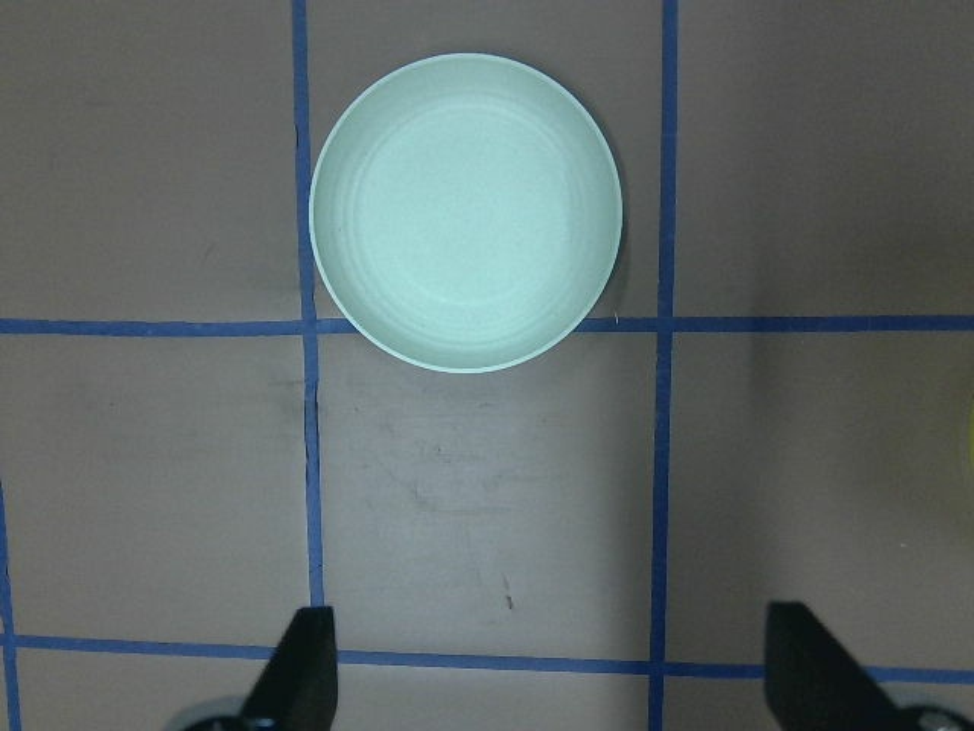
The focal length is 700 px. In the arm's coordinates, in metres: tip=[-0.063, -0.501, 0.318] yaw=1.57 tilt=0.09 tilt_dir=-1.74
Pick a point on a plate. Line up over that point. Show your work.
Plate: pixel (464, 206)
Where the gripper would land: (553, 409)
Gap right in the image: about -0.059 m
Gap up in the image: about 0.137 m
Image right, in the arm's axes = (cos(yaw), sin(yaw)) = (cos(1.57), sin(1.57)) = (0.001, 1.000)
Image up, in the arm's axes = (-sin(yaw), cos(yaw)) = (-1.000, 0.001)
Move = gap right * image right + gap up * image up = -0.059 * (0.001, 1.000) + 0.137 * (-1.000, 0.001) = (-0.137, -0.059) m
Goal = tip + move = (-0.063, -0.501) + (-0.137, -0.059) = (-0.200, -0.560) m
Distance to move = sqrt((-0.137)^2 + (-0.059)^2) = 0.149 m
Lined up before moving (within 0.02 m)? 0.149 >= 0.02, so no
